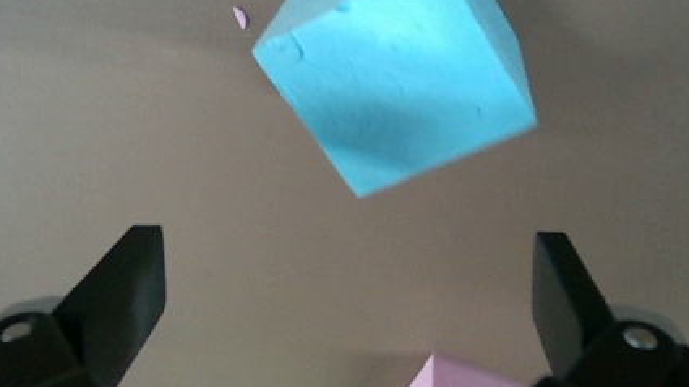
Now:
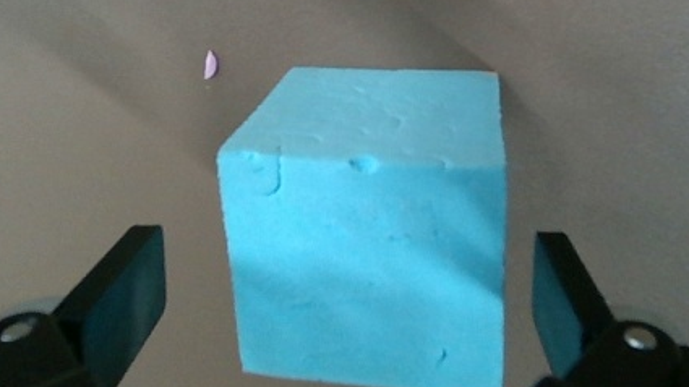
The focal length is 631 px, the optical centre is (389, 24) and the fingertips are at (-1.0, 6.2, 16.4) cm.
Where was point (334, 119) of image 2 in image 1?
out of view
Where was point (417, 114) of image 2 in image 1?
out of view
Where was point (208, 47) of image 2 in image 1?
[233, 4]
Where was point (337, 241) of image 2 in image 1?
[360, 68]
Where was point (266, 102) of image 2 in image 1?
[280, 11]
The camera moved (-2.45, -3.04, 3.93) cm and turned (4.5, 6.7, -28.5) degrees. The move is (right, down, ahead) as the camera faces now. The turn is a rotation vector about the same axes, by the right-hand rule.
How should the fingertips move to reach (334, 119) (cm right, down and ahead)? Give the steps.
Same point in image 1: out of view, so can't triangulate
Estimated depth ≈ 14.8 cm
Right of the camera = (x - centre x) · depth / focal length = (334 - 389) · 14.8 / 631 = -1.3 cm
Down from the camera = (y - centre y) · depth / focal length = (119 - 24) · 14.8 / 631 = 2.2 cm
From the fingertips = (right, down, depth) - fingertips = (-1.3, 2.2, 14.8) - (-1.0, 6.2, 16.4) = (-0.3, -4.0, -1.6) cm
Between the fingers? no
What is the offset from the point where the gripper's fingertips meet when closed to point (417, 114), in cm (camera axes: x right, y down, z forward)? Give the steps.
Same point in image 1: out of view, so can't triangulate
Estimated depth ≈ 15.0 cm
Right of the camera = (x - centre x) · depth / focal length = (417 - 389) · 15.0 / 631 = 0.7 cm
Down from the camera = (y - centre y) · depth / focal length = (114 - 24) · 15.0 / 631 = 2.1 cm
From the fingertips = (right, down, depth) - fingertips = (0.7, 2.1, 15.0) - (-1.0, 6.2, 16.4) = (1.7, -4.1, -1.4) cm
Between the fingers? no
